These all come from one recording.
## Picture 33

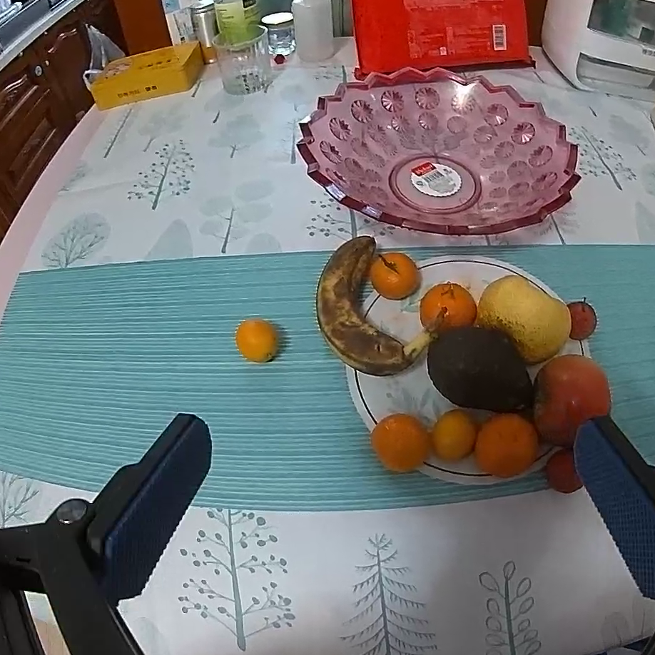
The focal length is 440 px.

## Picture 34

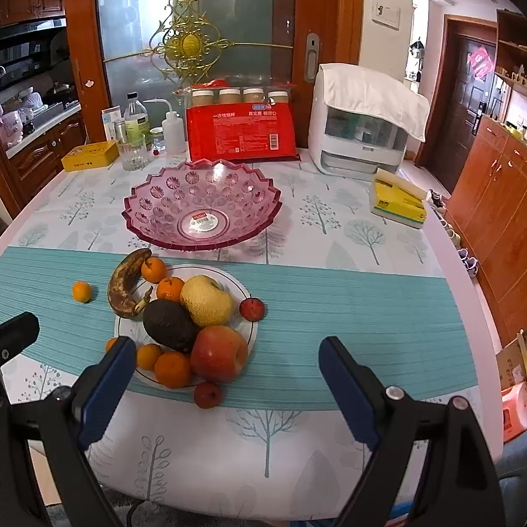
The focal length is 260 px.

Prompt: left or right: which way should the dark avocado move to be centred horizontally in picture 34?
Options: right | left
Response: right

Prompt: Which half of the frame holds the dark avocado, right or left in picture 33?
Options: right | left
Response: right

